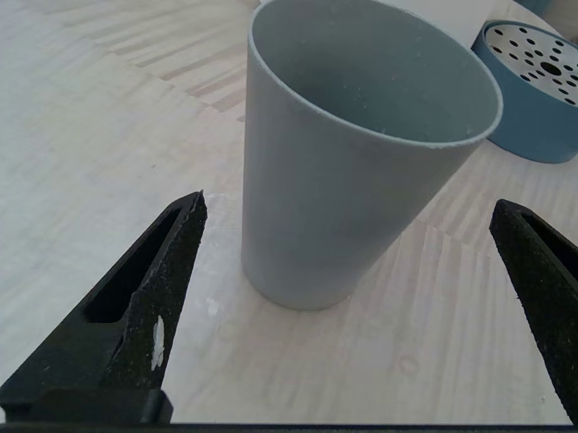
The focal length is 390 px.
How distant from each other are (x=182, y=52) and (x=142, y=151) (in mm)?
107

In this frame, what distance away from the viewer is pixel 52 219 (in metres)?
0.188

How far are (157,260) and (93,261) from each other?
100 mm

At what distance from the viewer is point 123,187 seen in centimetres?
20.8

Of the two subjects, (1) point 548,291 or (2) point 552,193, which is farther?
(2) point 552,193

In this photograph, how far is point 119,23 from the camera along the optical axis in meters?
0.298

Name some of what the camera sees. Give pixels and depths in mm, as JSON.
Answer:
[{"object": "round perforated drip tray", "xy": [548, 91], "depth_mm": 263}, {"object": "grey-green cup", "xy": [344, 162], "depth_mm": 102}]

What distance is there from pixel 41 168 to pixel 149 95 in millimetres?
82

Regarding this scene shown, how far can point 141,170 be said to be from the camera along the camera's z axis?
21.7 cm

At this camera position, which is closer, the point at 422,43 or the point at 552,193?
the point at 422,43

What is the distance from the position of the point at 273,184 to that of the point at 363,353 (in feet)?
0.315

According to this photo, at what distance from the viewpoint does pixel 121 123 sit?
235mm

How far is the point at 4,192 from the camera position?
19.2cm

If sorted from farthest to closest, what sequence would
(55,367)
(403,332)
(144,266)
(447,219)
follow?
(447,219)
(403,332)
(144,266)
(55,367)

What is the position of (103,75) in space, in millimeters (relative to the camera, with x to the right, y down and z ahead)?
(-117, -90, 259)

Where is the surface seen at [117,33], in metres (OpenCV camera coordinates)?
(-0.122, -0.131, 0.290)

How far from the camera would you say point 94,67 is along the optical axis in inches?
10.32

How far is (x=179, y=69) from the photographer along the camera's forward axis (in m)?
0.278
